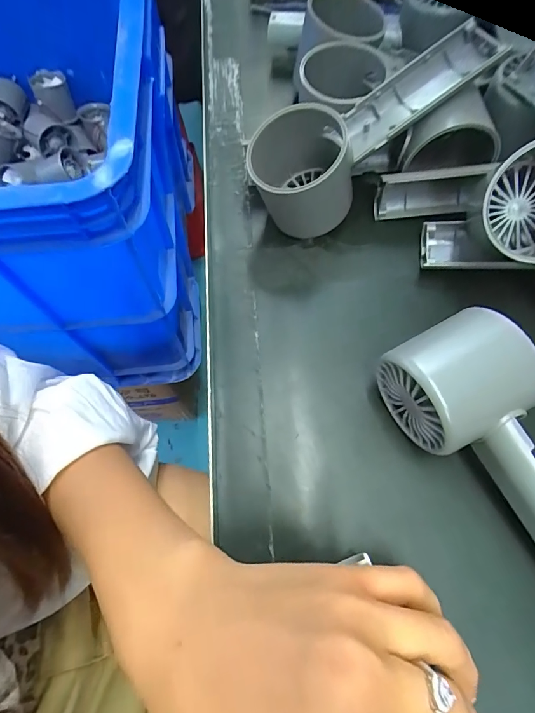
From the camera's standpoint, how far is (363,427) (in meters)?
0.210

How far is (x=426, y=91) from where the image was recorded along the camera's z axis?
23.4 centimetres

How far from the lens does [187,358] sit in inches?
20.30

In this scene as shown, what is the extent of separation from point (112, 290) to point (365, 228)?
222 mm

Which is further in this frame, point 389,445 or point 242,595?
point 389,445

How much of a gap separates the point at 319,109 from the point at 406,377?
0.161m

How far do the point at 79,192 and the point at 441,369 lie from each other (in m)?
0.227

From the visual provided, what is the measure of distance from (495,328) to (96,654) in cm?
36.0

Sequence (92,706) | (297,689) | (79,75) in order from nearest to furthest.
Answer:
1. (297,689)
2. (92,706)
3. (79,75)

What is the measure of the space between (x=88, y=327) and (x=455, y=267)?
333mm

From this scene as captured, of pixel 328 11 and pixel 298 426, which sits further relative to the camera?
pixel 328 11

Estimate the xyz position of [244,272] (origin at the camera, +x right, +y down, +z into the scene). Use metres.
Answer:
(-0.015, -0.055, 0.253)

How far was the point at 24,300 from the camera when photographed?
33.7 cm

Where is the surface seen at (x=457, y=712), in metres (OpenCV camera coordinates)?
(0.061, 0.114, 0.123)

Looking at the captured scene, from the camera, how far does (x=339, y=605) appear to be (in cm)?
12.8

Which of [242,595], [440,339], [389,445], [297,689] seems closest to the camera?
[297,689]

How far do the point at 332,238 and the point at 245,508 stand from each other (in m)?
0.176

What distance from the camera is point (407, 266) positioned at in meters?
0.256

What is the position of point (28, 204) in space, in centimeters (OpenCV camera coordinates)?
(-14.5, -9.2, 23.3)

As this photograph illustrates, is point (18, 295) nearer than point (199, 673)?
No

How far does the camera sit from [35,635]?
0.258 m

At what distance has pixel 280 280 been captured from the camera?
252 millimetres

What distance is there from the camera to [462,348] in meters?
0.178
